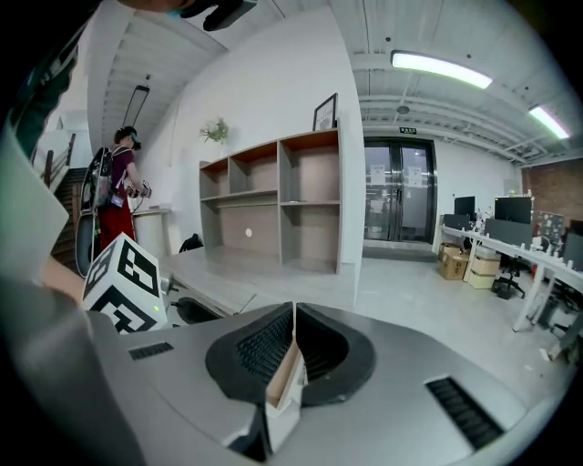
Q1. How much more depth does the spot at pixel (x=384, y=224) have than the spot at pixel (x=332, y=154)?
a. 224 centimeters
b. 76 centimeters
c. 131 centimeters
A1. a

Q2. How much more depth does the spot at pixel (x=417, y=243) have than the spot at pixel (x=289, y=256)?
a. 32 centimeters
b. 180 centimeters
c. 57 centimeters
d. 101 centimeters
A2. b

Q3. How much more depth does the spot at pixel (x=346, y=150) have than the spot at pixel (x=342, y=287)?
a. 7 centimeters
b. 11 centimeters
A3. b

